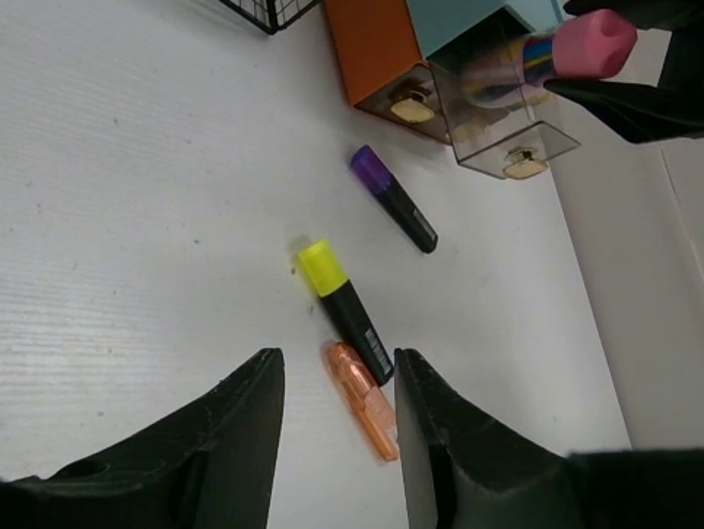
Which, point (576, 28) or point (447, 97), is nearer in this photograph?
point (576, 28)

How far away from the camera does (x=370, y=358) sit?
373mm

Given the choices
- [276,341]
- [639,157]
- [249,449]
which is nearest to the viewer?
[249,449]

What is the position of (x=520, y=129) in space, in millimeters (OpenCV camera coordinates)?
(116, -92, 395)

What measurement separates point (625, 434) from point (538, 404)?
0.25m

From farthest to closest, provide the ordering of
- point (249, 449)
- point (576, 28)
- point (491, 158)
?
point (491, 158) → point (576, 28) → point (249, 449)

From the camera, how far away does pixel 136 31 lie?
0.33 meters

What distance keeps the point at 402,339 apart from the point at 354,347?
0.07 meters

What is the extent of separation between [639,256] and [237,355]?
25.43 inches

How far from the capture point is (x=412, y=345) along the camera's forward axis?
0.43 meters

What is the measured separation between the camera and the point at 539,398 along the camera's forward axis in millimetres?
570

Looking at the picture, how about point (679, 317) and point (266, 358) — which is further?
point (679, 317)

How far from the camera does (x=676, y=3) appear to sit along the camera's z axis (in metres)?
0.34

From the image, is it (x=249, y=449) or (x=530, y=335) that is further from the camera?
(x=530, y=335)

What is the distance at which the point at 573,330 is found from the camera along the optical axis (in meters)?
0.71

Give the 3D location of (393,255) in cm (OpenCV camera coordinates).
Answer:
(3.3, -0.7, 45.8)

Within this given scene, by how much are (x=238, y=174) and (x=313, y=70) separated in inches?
5.70

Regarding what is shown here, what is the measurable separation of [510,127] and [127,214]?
0.845ft

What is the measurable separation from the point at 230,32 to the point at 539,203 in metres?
0.51

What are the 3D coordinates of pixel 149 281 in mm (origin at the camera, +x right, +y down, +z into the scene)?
(-100, 9, 284)

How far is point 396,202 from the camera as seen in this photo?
46.2cm

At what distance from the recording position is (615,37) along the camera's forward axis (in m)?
0.35

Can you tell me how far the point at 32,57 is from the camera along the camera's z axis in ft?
0.92
